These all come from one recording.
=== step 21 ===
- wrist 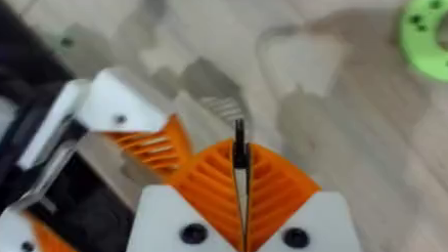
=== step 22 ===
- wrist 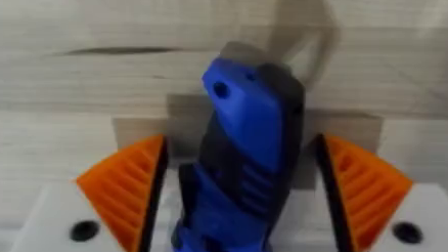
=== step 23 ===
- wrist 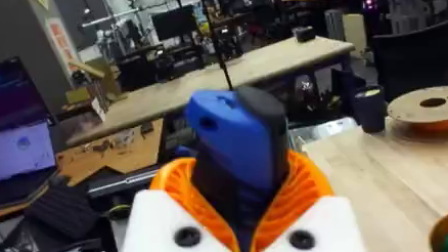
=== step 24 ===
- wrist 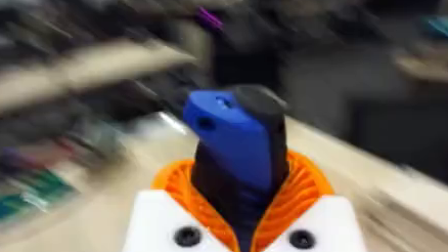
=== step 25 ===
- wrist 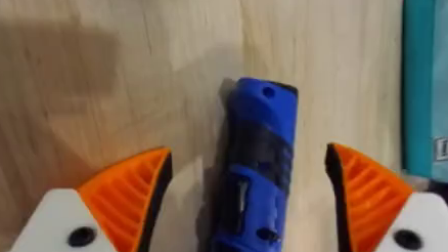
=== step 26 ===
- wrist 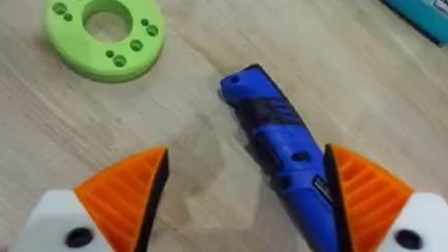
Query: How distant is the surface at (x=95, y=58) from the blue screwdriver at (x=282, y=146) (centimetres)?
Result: 16 cm.
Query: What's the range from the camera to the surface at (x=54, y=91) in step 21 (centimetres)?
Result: 25 cm.
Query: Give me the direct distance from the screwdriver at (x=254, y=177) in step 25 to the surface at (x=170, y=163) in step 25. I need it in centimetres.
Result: 5 cm.
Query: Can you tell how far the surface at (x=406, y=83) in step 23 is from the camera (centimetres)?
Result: 198 cm.
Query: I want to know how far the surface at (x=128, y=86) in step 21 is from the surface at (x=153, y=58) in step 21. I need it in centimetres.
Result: 18 cm.
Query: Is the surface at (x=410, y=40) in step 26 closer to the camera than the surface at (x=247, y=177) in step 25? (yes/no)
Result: No.
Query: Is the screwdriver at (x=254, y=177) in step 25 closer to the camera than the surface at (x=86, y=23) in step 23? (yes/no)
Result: Yes.
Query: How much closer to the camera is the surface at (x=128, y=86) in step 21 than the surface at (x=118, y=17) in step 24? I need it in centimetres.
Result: 481 cm.
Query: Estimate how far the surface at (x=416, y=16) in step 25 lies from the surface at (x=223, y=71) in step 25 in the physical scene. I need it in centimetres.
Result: 22 cm.
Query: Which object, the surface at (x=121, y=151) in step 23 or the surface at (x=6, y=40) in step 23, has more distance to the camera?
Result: The surface at (x=6, y=40) in step 23.
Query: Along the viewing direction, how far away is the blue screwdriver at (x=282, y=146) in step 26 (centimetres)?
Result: 30 cm.
